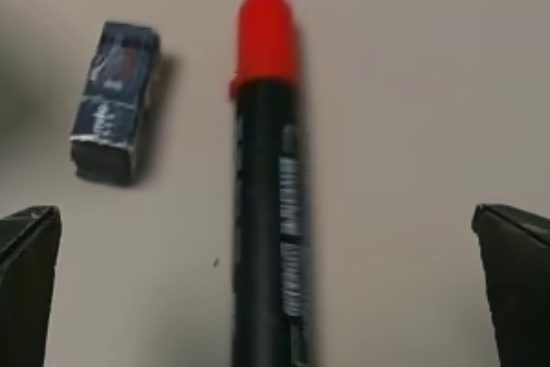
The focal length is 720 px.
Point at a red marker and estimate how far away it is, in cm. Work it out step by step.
Location: (272, 255)
Edge pixels: (233, 227), (308, 227)
Span in the image = 308 - 233 = 75 px
Physical span ≈ 1.8 cm
Distance = focal length × physical span / span in the image = 720 × 1.8 / 75 = 17.3 cm
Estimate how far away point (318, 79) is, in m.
0.207
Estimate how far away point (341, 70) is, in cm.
20.8
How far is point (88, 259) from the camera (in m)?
0.183
